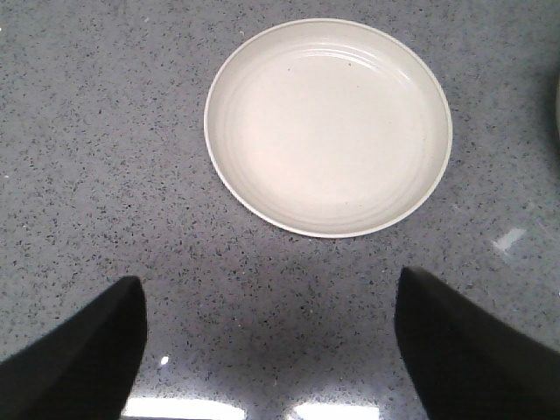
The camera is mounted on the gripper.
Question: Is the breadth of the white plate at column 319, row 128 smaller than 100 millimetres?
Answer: no

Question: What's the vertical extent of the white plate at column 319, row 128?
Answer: ~26 millimetres

